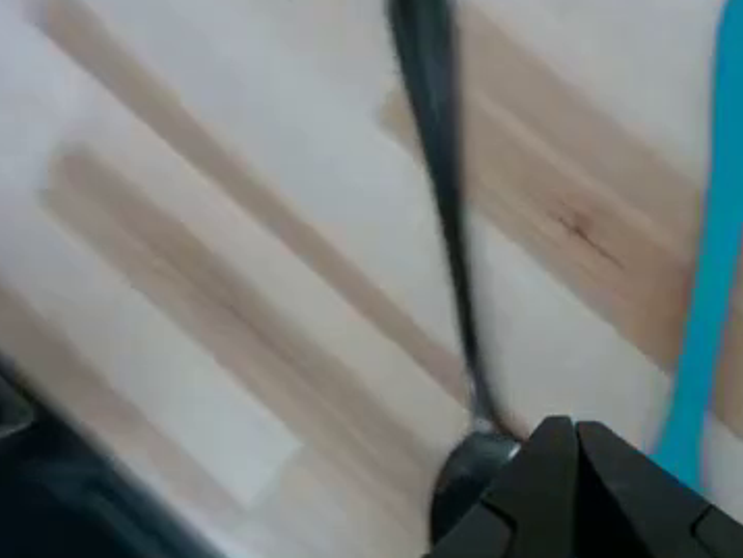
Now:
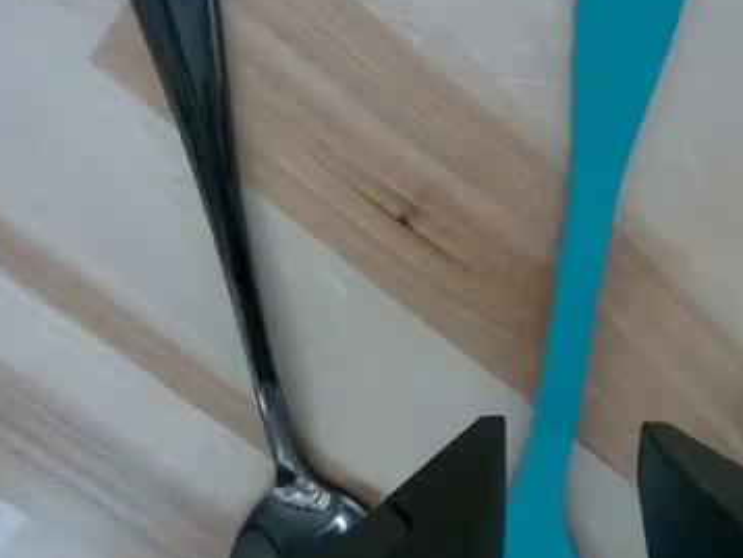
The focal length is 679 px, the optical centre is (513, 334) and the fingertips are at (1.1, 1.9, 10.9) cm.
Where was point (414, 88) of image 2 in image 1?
[588, 130]
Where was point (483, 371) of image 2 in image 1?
[634, 350]
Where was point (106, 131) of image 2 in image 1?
[377, 168]
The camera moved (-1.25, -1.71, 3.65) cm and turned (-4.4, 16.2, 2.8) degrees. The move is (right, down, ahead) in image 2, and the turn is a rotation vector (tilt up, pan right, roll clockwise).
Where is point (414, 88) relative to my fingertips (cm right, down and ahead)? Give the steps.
Match in image 1: (588, 130)
Lens distortion: small
Corrected for the turn = (588, 130) rotated by (4.4, -16.2, -2.8) degrees = (382, 70)
Shift in x = 382 − 414 = -32 px
Pixels from centre = 382 − 513 = -131 px
Depth = (focal length × move right − pixels from centre × move ahead) ÷ shift = (679 × (-1.25) − (-131) × 3.65) ÷ (-32) = (-848.75 − (-478.15)) ÷ (-32) = -370.6 ÷ (-32) = 11.6 cm
Right of the camera = (x − centre x) × depth ÷ focal length = (414 − 513) × 11.6 ÷ 679 = -1.7 cm
Down from the camera = (y − centre y) × depth ÷ focal length = (88 − 334) × 11.6 ÷ 679 = -4.2 cm
From the fingertips = (right, down, depth) − fingertips = (-1.7, -4.2, 11.6) − (1.1, 1.9, 10.9) = (-2.8, -6.1, 0.7) cm
Between the fingers? no
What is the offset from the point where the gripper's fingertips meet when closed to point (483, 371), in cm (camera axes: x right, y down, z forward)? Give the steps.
Match in image 1: (634, 350)
Lens distortion: small
Corrected for the turn = (634, 350) rotated by (4.4, -16.2, -2.8) degrees = (440, 296)
Shift in y = 296 − 371 = -75 px
Pixels from centre = 296 − 334 = -38 px
Depth = (focal length × move down − pixels from centre × move ahead) ÷ shift = (679 × (-1.71) − (-38) × 3.65) ÷ (-75) = (-1161.09 − (-138.7)) ÷ (-75) = -1022.39 ÷ (-75) = 13.6 cm
Right of the camera = (x − centre x) × depth ÷ focal length = (483 − 513) × 13.6 ÷ 679 = -0.6 cm
Down from the camera = (y − centre y) × depth ÷ focal length = (371 − 334) × 13.6 ÷ 679 = 0.7 cm
From the fingertips = (right, down, depth) − fingertips = (-0.6, 0.7, 13.6) − (1.1, 1.9, 10.9) = (-1.7, -1.2, 2.7) cm
Between the fingers? no
